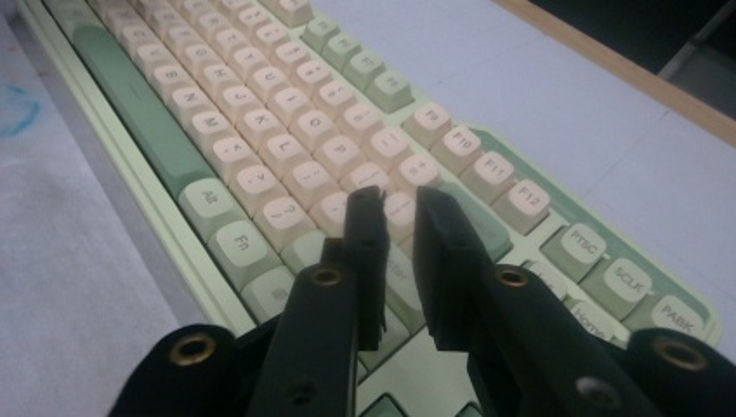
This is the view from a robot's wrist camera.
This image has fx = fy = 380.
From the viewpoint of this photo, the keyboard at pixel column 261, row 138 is 6.3 inches away.
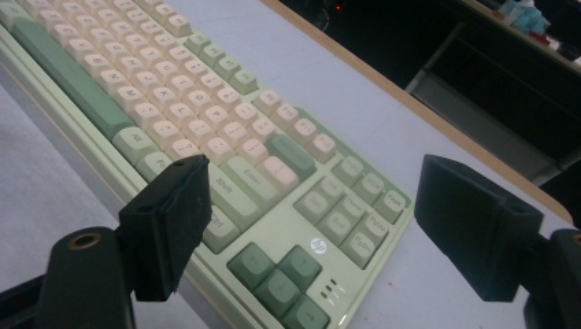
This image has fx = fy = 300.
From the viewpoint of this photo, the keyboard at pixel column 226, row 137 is 7.9 inches away.
